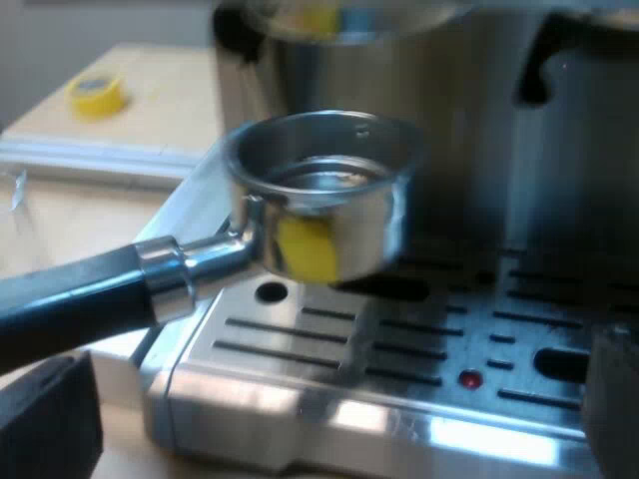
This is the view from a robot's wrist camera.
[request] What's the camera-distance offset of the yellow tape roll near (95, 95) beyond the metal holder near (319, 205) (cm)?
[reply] approximately 44.8 centimetres
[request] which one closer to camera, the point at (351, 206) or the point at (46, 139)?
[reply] the point at (351, 206)
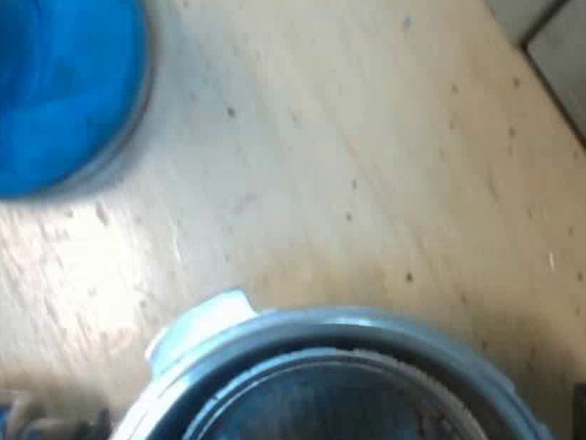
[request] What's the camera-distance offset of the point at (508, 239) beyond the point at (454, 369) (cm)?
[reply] approximately 2.8 centimetres
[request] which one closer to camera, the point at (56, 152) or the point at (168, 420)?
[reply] the point at (168, 420)
